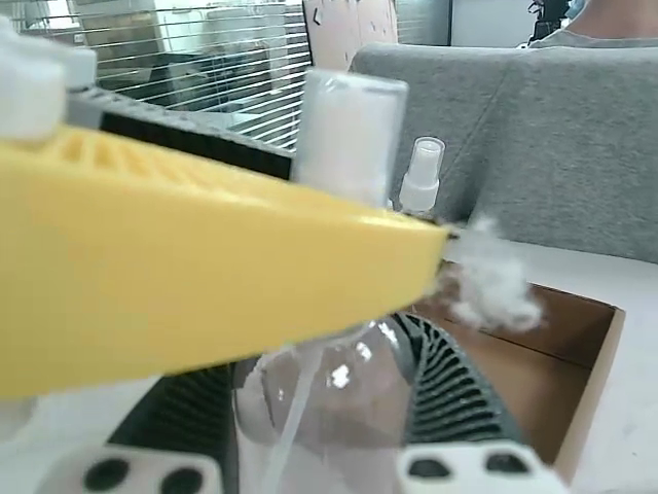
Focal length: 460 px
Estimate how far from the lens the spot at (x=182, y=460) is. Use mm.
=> approximately 73 mm
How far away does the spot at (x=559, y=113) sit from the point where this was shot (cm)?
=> approximately 39.2 cm
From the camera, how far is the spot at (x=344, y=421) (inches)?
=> approximately 4.2 in
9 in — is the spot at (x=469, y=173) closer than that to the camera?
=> no
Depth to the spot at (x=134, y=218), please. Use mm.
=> approximately 53 mm
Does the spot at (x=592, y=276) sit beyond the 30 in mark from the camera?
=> no
